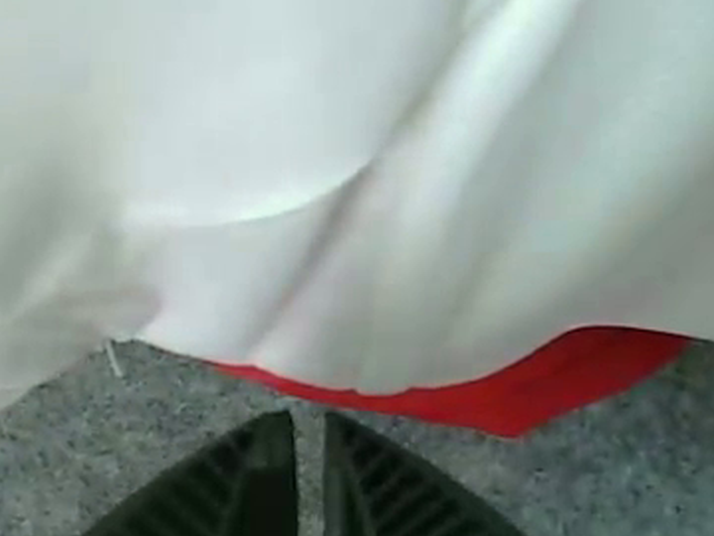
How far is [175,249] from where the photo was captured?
0.108 m

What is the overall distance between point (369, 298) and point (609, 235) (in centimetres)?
3.3

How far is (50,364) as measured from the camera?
108 millimetres

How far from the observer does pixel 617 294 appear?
134 mm

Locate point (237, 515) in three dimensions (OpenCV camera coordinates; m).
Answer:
(-0.014, 0.030, 0.107)

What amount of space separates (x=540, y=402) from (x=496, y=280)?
5.9cm

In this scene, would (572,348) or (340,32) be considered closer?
(340,32)

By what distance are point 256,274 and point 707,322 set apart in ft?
0.246

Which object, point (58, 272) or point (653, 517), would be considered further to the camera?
point (653, 517)

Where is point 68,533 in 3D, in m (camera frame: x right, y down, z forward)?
(-0.070, 0.064, 0.215)

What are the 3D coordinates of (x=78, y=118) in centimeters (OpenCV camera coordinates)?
(-2.8, -1.5, 8.9)

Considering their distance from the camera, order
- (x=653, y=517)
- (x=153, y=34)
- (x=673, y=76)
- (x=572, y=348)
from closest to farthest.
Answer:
(x=153, y=34)
(x=673, y=76)
(x=572, y=348)
(x=653, y=517)

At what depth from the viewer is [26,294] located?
0.097 m

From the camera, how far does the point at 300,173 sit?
95 millimetres

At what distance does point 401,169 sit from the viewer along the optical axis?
4.29 inches

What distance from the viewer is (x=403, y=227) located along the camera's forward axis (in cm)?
11.3

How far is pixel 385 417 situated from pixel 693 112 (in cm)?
10.8

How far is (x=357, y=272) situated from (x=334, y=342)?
0.040 feet

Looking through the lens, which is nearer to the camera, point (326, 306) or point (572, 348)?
point (326, 306)

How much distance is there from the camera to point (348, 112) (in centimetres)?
9.3

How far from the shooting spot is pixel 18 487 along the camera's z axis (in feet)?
0.701

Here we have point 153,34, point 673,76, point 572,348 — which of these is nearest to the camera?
point 153,34

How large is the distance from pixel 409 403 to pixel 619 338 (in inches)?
1.58
